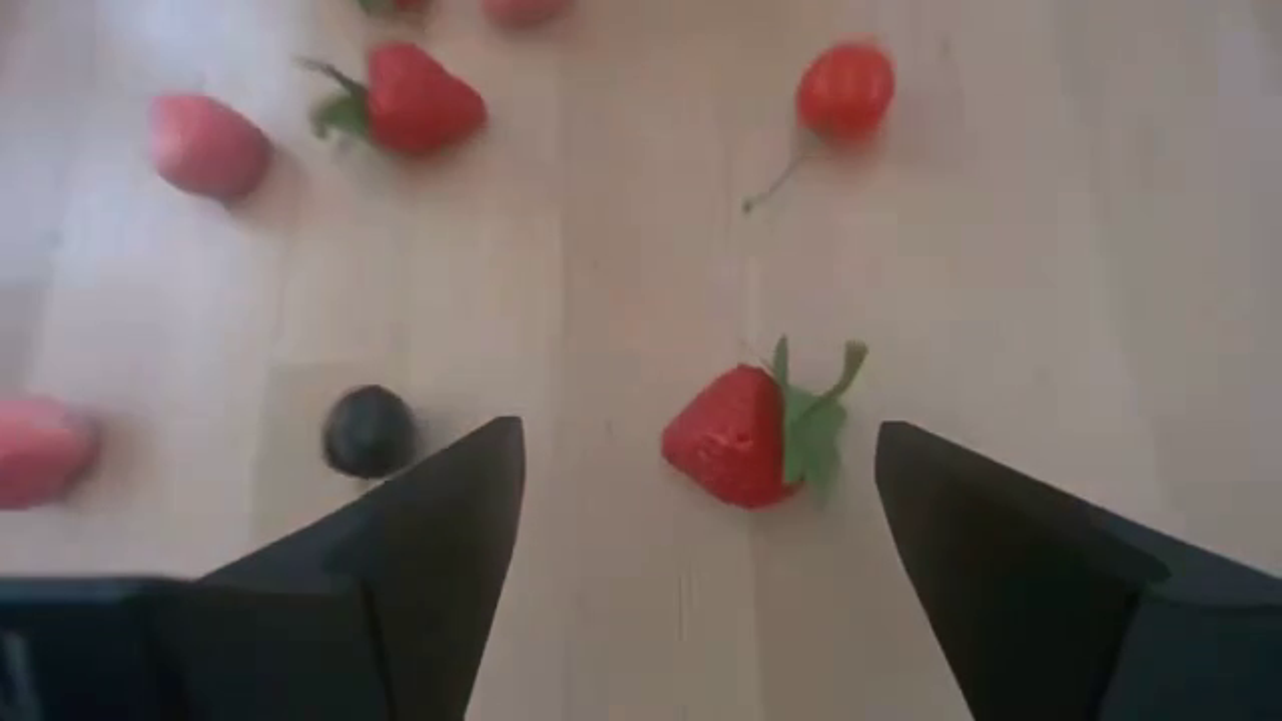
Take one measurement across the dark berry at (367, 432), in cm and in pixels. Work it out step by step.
True size ≈ 2.3 cm
Edge pixels: (323, 432), (415, 432)
Apparent size = 415 − 323 = 92 px
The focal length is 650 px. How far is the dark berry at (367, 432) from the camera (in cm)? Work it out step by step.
Distance = focal length × true size ÷ apparent size = 650 × 2.3 ÷ 92 = 16.2 cm
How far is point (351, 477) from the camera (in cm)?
18.2
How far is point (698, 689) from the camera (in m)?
0.151
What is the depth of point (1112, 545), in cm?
6.5
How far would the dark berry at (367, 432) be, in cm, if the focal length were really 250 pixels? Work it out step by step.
Distance = focal length × true size ÷ apparent size = 250 × 2.3 ÷ 92 = 6.2 cm
